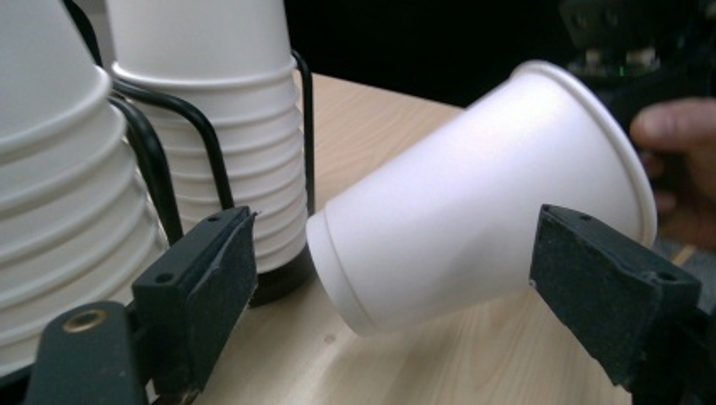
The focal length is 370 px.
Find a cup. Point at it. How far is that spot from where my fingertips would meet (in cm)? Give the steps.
Where the fingertips would meet: pixel (389, 227), depth ≈ 11.4 cm
Cup: pixel (421, 240), depth ≈ 14.0 cm
Forward = object depth − fingertip depth = 14.0 − 11.4 = 2.6 cm
Right of the fingertips ≈ 1.4 cm
Down from the fingertips ≈ 0.7 cm
Total distance = √(forward² + right² + down²) = √(2.6² + 1.4² + 0.7²) = 3.0 cm
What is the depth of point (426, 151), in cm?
14.9
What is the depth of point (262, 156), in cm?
19.0
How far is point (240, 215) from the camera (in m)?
0.094
